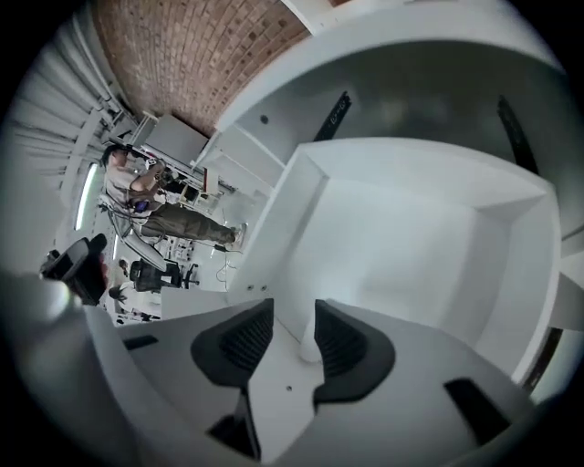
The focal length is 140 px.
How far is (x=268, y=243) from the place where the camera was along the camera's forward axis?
8.36 inches

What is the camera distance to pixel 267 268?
0.224 m

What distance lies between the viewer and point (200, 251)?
7.451 feet

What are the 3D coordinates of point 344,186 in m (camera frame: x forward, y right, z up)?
(0.205, 0.080, 0.073)

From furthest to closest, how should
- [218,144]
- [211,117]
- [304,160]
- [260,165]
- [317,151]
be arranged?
[211,117] > [260,165] > [218,144] > [304,160] > [317,151]

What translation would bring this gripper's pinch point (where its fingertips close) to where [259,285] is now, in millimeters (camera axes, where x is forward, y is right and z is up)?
(116, -51, -36)

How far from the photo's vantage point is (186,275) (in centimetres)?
210.4

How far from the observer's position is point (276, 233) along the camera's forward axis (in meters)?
0.216

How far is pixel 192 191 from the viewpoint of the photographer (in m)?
2.301

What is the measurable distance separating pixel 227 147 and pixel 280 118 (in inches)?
22.12

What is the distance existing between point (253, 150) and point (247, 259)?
711 mm

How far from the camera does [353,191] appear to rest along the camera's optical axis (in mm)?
193

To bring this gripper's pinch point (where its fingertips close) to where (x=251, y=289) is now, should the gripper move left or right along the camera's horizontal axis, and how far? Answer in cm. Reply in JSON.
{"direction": "left", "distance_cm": 6.4}

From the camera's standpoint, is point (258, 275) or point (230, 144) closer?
point (258, 275)

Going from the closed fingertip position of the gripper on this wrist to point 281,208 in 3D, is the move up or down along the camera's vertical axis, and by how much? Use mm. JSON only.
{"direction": "up", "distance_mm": 90}

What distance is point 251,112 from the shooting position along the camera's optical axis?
15.6 cm

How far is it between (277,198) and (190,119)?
226.9cm

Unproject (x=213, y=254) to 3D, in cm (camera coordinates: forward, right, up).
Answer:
(185.4, -119.3, -33.2)

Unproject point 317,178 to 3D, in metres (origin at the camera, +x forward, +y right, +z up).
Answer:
(0.227, 0.040, 0.094)

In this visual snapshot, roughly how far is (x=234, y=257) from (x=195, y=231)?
519mm

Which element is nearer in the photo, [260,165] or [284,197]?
[284,197]

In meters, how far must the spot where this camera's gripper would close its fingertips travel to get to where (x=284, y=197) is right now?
0.146

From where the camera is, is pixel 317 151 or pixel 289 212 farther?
pixel 289 212

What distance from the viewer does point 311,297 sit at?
185mm

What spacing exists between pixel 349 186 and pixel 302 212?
87 mm

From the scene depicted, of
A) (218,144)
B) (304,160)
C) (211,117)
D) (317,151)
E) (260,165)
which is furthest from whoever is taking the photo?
(211,117)

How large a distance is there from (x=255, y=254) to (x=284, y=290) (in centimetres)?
7.7
